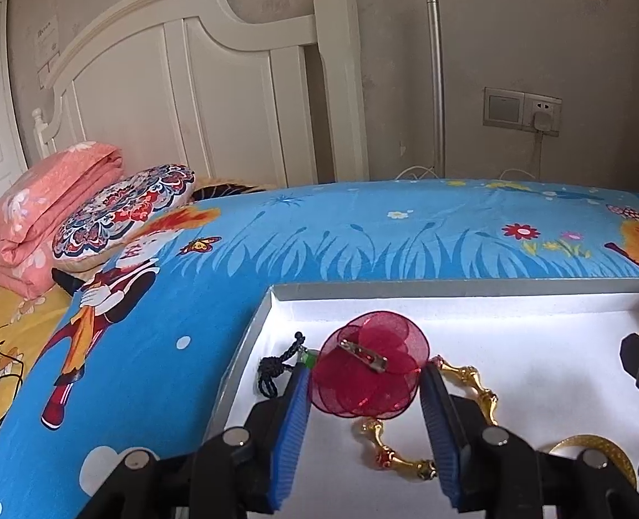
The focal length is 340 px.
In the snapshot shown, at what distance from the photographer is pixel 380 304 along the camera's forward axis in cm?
21.4

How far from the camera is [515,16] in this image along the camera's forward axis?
0.491m

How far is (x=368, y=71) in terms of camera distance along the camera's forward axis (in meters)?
0.683

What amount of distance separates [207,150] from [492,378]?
91.6cm

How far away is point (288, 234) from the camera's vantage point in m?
0.348

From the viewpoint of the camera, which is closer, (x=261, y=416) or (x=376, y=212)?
(x=261, y=416)

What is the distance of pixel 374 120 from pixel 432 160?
16.3 centimetres

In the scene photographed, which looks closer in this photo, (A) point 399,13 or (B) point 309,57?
(A) point 399,13

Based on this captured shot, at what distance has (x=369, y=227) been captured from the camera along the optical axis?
1.119ft

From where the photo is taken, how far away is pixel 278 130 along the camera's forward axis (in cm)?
79.1

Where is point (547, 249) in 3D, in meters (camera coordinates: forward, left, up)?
(0.268, -0.211, 0.014)

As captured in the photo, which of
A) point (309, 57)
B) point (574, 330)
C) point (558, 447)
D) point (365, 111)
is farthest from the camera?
point (365, 111)

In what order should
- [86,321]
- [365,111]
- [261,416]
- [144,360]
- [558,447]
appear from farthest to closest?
[365,111] > [86,321] > [144,360] > [558,447] > [261,416]

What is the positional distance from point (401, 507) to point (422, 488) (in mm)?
14

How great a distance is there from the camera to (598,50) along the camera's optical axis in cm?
44.1

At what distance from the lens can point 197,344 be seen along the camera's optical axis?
0.781ft

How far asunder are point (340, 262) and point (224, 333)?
0.117 metres

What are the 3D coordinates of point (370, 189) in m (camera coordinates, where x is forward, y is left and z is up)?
(0.411, -0.061, 0.086)

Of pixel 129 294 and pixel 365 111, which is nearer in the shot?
pixel 129 294

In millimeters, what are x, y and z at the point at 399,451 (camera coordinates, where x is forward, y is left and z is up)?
(143, -36, -93)

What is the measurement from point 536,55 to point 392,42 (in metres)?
0.313

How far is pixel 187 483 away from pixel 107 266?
1.235 feet

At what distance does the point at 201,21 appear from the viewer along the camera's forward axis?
2.254ft
